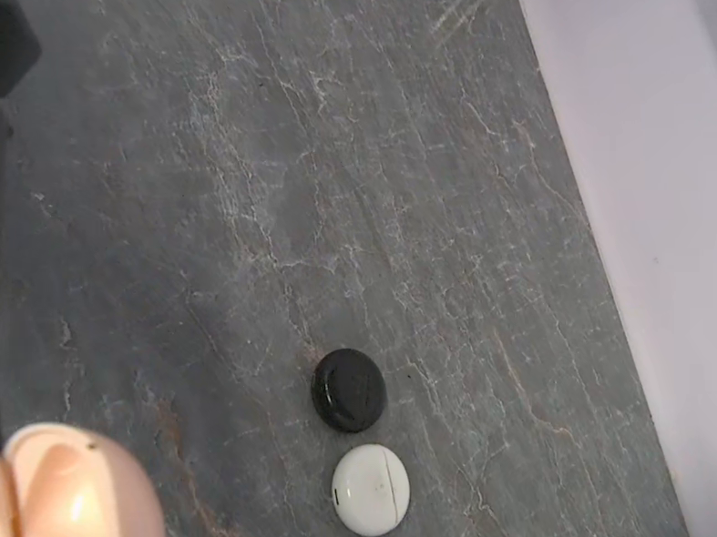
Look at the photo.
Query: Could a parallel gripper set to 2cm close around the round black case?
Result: no
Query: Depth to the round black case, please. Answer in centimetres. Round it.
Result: 38
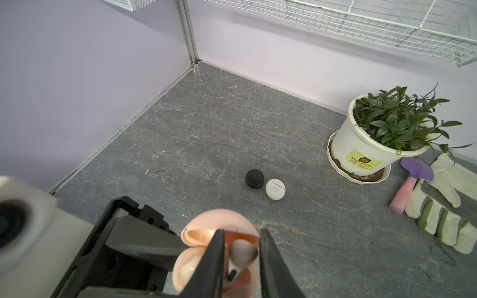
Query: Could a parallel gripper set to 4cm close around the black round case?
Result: no
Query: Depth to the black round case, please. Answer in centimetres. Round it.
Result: 44
